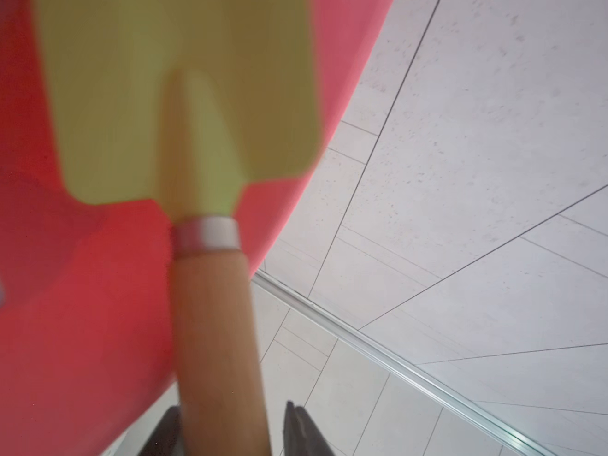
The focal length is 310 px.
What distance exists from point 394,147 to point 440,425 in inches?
27.03

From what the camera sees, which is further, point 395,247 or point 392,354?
point 392,354

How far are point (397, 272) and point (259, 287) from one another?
0.43 meters

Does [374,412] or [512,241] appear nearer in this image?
[512,241]

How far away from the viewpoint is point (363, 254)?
1.472 feet

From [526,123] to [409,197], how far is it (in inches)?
4.24

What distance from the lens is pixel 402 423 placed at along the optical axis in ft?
2.38

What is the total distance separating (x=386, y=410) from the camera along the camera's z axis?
0.73 metres

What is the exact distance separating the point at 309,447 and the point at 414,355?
66.8 cm

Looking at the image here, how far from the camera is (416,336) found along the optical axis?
59.4cm

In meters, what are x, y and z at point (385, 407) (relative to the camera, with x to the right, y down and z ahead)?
(0.173, 0.377, 0.732)

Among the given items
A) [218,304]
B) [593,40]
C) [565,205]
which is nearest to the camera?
[218,304]

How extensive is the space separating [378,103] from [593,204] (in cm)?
14.8

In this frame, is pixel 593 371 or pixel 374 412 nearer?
pixel 593 371

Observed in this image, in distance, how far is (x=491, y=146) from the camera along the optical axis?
0.24 metres

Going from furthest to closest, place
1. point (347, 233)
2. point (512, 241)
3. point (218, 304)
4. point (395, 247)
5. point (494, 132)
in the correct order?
point (347, 233) > point (395, 247) > point (512, 241) > point (494, 132) > point (218, 304)

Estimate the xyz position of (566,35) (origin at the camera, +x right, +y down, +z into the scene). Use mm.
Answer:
(120, -85, 182)

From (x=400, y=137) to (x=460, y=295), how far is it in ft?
0.75

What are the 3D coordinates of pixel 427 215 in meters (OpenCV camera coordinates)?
(0.111, -0.010, 0.325)

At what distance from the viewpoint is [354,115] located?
0.27 meters

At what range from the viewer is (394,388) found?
2.454ft

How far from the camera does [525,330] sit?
15.93 inches

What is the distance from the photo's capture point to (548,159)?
23.3cm
